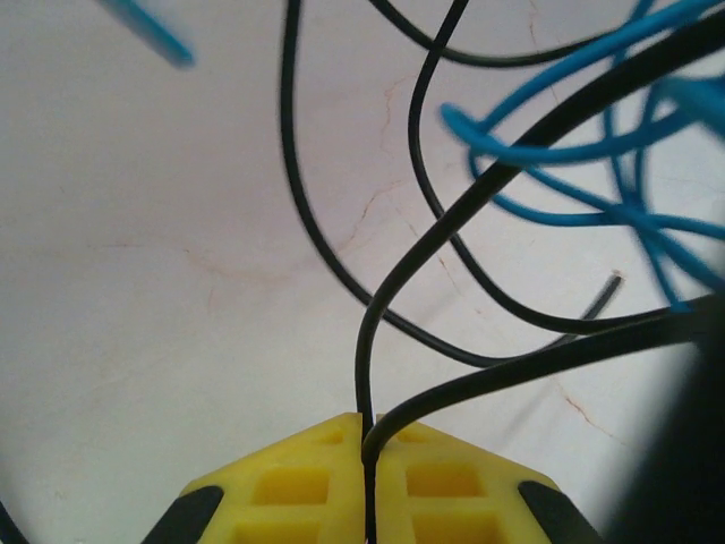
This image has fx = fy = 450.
(1) From this vantage point, how far off is pixel (112, 210)? Report lengths in inches. Digits only.
Solution: 5.0
(2) Say the depth of pixel (306, 215). Report lengths in inches. Digits only.
Solution: 6.0
(3) I need to know: is pixel (87, 512) over 2 inches from the camera?
Solution: Yes.
(4) Which is farther out, pixel (496, 95) or pixel (244, 234)?
Solution: pixel (496, 95)
(5) Determine whether pixel (151, 306) or pixel (487, 461) is closer to the camera.
Solution: pixel (487, 461)
(6) Pixel (306, 215) is how far from pixel (112, 210)? Report lengths in inches. Digits only.
Solution: 2.3
(7) What is the distance between pixel (244, 234) and pixel (496, 95), measured point to point? Report lengths in inches. Digits only.
Solution: 5.8
